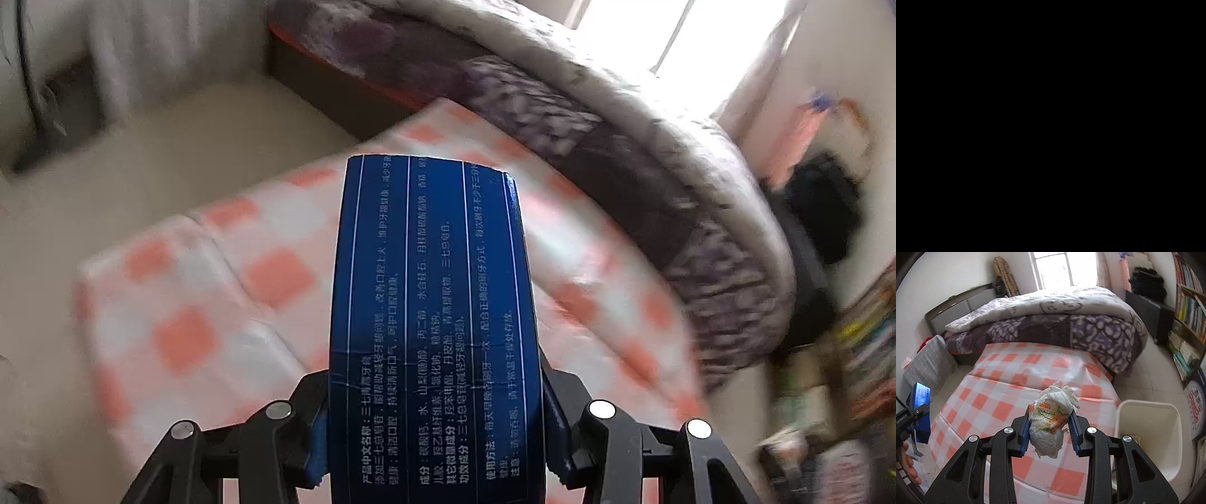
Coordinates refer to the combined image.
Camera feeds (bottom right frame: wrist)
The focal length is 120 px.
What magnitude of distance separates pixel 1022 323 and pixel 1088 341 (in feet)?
1.110

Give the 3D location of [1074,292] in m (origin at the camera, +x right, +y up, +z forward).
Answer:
(0.217, 0.807, 0.888)

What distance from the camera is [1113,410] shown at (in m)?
0.257

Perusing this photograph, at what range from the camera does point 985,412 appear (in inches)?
12.76

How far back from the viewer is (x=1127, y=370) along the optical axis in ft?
1.447

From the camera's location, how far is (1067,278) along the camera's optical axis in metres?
1.774

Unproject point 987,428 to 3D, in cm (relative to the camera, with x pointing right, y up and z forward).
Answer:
(-18.2, -14.1, 28.5)

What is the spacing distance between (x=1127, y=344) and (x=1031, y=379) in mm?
384

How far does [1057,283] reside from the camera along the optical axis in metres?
1.940

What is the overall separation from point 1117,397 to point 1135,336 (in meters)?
0.315

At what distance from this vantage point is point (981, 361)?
54.0 cm

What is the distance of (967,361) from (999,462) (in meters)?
1.367

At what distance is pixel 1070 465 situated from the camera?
0.643 ft

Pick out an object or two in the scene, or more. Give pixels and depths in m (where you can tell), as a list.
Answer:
- grey checked cushion (929,364)
- crumpled white paper wad (1052,418): 0.094 m
- dark bag (1147,282)
- cream plastic trash bin (1149,433)
- checked table (992,399): 0.355 m

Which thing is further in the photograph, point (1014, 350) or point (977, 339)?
point (977, 339)

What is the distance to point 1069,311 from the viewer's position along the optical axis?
481 millimetres

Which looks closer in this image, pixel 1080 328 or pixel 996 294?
pixel 1080 328

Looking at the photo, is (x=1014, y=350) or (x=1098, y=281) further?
(x=1098, y=281)
